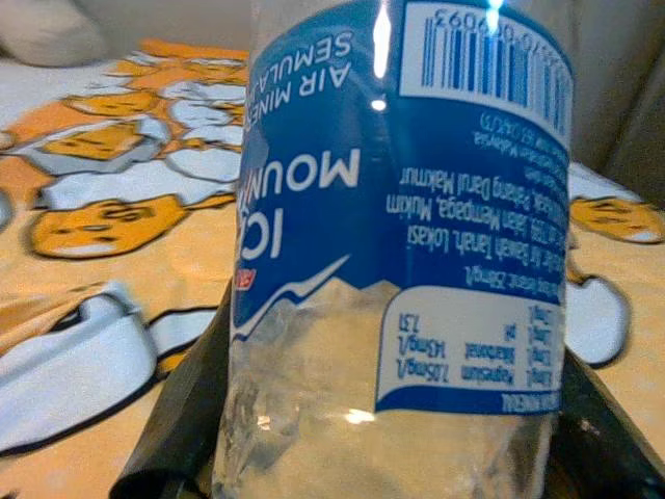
Give me the depth of the point at (576, 298). About 13.5in
Give me the depth of the point at (160, 213). About 16.5in
Give me the depth of the point at (457, 183). About 2.4in
Give me the depth of the point at (272, 55). About 2.8in
Give me the depth of the point at (516, 337). About 2.4in
Give me the depth of the point at (521, 347). About 2.4in
